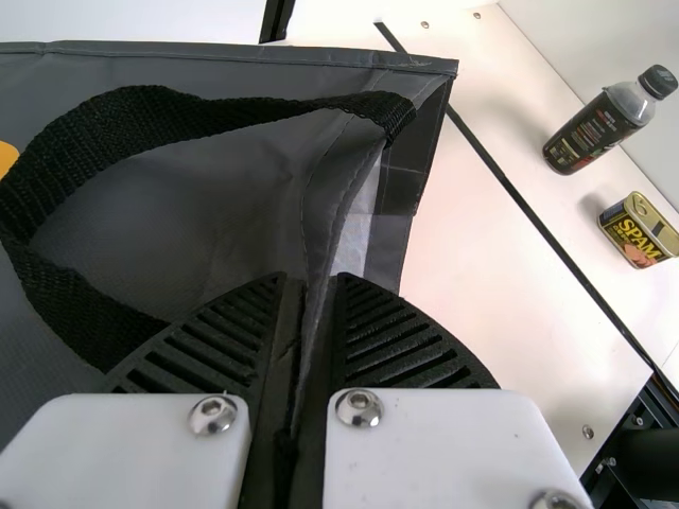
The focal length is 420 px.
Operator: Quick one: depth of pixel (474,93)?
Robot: Approx. 61.2 centimetres.
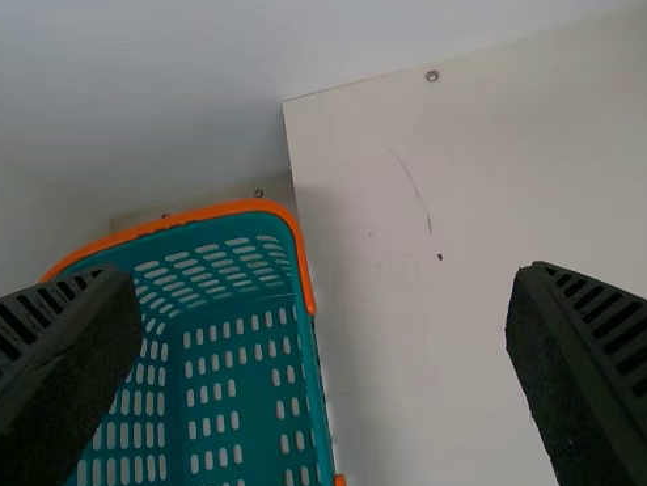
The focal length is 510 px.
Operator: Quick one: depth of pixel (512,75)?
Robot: Approx. 52.3 centimetres.
